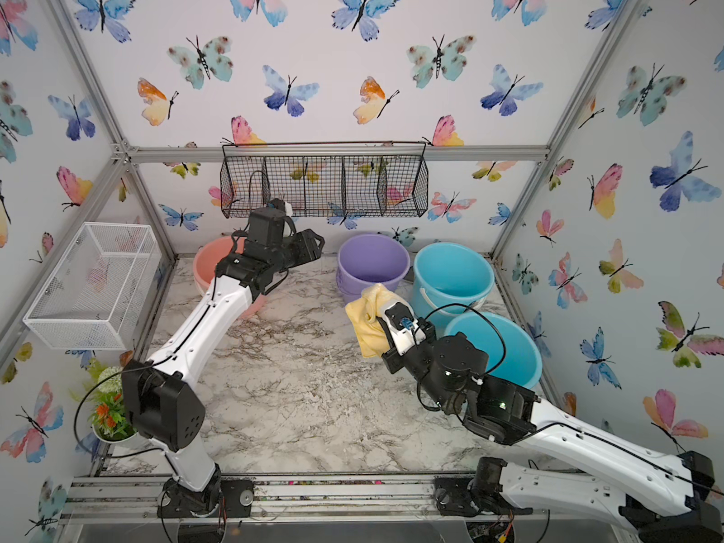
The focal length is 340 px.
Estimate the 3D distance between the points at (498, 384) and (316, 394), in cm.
51.0
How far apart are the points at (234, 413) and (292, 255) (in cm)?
46.4
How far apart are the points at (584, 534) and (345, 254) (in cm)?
83.3
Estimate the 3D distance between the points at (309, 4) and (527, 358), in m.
0.908
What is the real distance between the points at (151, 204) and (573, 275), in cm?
123.9
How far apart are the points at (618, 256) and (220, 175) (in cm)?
95.9
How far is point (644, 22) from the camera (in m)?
0.705
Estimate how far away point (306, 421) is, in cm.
86.5
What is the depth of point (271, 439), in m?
0.844
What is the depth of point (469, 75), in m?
0.826
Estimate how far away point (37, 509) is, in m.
0.682
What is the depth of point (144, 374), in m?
0.450
